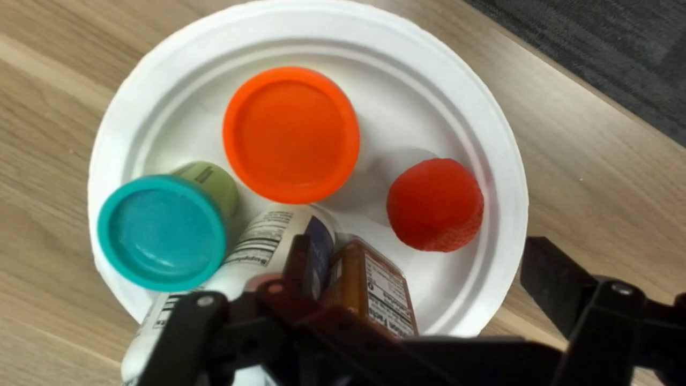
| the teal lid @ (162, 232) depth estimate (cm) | 16 |
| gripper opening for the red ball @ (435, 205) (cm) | 4 |
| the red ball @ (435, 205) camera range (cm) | 17 |
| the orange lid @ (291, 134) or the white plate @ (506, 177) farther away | white plate |
